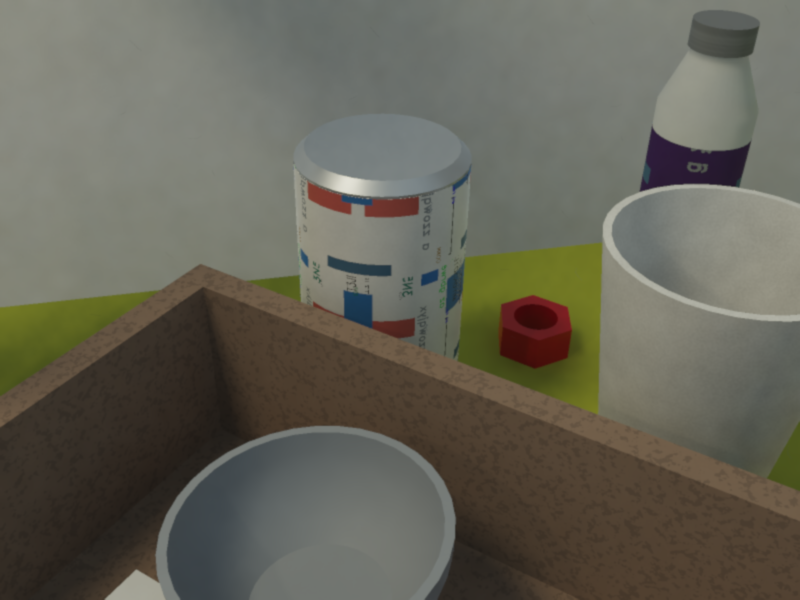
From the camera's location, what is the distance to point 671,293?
0.905 feet

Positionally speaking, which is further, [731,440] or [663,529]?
[731,440]

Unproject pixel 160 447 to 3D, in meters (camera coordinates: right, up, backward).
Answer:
(-0.092, -0.056, -0.342)

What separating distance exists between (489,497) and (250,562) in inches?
3.27

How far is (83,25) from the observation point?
66.0 centimetres

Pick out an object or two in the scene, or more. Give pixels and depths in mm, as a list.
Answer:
- can (385,225): 310 mm
- cup (694,347): 279 mm

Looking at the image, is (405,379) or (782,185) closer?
(405,379)

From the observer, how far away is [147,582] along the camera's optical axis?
0.916 ft

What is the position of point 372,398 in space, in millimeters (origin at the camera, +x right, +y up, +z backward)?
(-10, -35, -314)

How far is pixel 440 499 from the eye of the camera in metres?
0.262

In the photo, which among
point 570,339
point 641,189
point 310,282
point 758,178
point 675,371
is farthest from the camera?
point 758,178

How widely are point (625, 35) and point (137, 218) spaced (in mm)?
444

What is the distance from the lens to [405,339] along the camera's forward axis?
1.116ft

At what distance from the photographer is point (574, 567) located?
301 millimetres

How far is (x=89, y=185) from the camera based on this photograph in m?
0.730

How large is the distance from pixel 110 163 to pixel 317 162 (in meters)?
0.461

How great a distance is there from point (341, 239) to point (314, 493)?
89mm

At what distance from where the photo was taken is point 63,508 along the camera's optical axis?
1.002 feet
